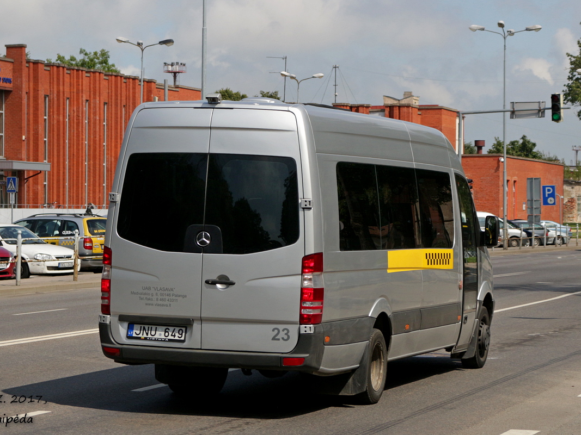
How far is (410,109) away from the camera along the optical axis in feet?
255

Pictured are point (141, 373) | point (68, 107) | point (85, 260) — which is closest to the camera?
point (141, 373)

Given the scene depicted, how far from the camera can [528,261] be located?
3718 cm

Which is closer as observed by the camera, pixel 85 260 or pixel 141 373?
pixel 141 373

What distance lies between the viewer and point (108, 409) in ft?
24.7

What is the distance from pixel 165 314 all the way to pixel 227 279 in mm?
604

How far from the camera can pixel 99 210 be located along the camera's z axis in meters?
53.2

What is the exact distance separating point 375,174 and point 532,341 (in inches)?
219

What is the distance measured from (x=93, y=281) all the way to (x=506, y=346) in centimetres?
1324

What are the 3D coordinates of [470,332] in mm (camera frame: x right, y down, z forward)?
(1991, 1276, 9917)

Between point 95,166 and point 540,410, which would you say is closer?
point 540,410

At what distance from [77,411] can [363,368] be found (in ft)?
7.89

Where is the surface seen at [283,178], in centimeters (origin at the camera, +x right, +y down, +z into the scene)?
(-6, -31, 718)

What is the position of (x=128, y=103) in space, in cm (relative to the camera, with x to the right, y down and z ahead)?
(-1242, -880, 6901)

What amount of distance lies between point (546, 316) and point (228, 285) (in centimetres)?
1042

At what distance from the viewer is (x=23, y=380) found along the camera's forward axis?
883 cm

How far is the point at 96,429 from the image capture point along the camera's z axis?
6.78m

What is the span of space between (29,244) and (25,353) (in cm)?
1451

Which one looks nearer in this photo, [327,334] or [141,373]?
[327,334]

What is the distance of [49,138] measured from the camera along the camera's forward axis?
61648mm

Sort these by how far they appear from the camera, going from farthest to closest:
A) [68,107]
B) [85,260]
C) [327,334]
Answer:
[68,107] > [85,260] > [327,334]

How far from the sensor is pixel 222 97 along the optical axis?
74501mm

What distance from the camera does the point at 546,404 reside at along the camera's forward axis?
26.4 ft
